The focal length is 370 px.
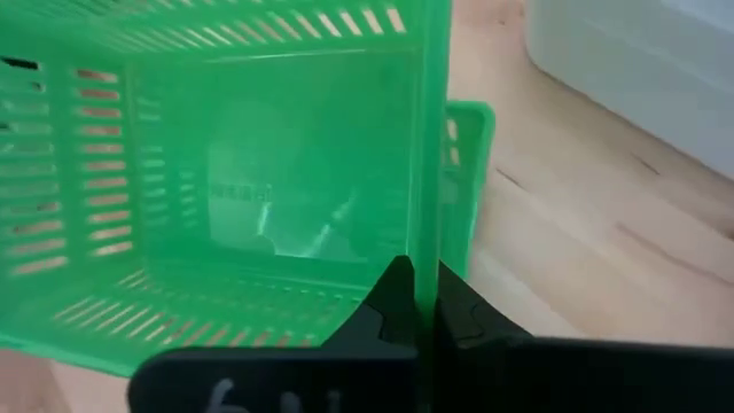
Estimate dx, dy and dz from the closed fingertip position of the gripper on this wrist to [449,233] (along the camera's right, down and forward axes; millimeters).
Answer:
(34, -4, 97)

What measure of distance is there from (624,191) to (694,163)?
0.031 m

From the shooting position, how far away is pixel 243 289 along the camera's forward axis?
7.83 inches

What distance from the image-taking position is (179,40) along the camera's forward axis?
0.636ft

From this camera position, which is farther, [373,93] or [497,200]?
[497,200]

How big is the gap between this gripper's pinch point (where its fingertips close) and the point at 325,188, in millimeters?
97

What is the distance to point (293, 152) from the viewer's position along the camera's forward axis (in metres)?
0.197

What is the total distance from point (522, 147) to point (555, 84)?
43 mm

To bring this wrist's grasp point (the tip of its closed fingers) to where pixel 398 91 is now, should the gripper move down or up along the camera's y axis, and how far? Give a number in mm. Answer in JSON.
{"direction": "up", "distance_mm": 75}

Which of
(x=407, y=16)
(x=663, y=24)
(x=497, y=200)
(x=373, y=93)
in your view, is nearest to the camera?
(x=663, y=24)

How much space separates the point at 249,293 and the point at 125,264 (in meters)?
0.088

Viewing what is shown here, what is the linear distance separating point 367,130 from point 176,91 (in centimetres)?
11.7

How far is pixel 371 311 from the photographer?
0.229 ft

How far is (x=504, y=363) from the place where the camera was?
0.043 meters

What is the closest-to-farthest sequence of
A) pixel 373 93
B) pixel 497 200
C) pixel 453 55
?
pixel 373 93 → pixel 497 200 → pixel 453 55

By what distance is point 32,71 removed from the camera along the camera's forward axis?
18.1 cm

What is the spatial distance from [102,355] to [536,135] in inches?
9.50

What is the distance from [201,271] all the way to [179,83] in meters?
0.109

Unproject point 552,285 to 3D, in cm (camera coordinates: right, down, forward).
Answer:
(9.5, 4.0, 19.1)

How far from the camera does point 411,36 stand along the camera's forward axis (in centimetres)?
16.9

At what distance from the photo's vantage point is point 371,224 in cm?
19.0

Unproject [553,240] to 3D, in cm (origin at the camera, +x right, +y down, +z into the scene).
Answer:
(9.8, 1.7, 19.7)

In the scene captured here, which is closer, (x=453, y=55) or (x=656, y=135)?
(x=656, y=135)

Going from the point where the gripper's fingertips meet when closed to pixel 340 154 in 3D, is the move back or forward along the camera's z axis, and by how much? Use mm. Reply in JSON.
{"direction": "forward", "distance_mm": 81}

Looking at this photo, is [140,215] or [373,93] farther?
[140,215]

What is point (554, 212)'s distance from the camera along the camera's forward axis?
7.88 inches

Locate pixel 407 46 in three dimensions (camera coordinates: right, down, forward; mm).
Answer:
(18, -76, 174)
